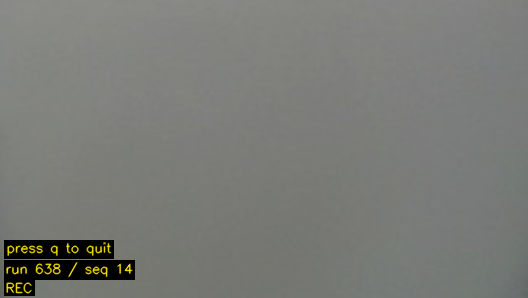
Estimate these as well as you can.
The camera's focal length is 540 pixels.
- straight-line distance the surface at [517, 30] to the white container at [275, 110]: 2.7 centimeters
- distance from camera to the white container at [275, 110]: 5.6 centimeters
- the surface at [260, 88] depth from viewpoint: 5.6 centimeters
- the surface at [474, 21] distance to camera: 5.8 centimeters
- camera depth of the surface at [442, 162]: 6.1 centimeters
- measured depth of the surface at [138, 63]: 5.4 centimeters
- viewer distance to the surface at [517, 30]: 6.1 centimeters
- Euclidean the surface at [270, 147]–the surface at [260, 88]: 0.6 centimeters
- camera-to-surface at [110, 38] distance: 5.3 centimeters
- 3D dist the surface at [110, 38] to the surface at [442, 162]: 3.8 centimeters
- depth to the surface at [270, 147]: 5.7 centimeters
